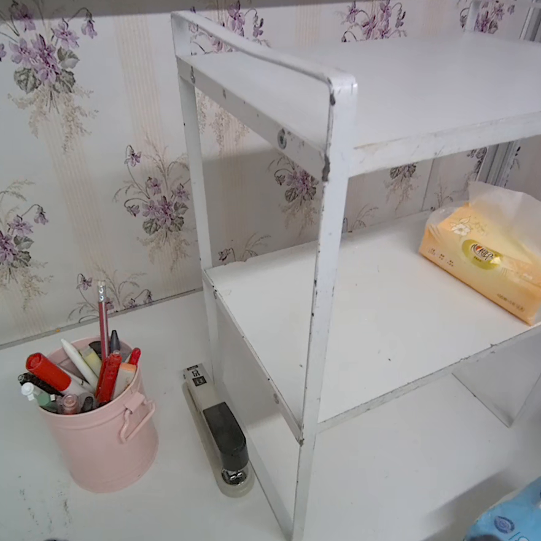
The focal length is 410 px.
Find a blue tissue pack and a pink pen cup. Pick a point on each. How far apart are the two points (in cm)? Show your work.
Blue tissue pack: at (514, 520), depth ≈ 33.8 cm
Pink pen cup: at (105, 441), depth ≈ 36.9 cm
Offset in the image plane ≈ 35.2 cm
Depth offset = 36.9 − 33.8 = 3.1 cm
Straight-line distance = √(offset in the image plane² + depth offset²) = √(35.2² + 3.1²) = 35.3 cm
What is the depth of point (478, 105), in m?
0.213
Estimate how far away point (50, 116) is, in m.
0.473
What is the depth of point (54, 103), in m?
0.468
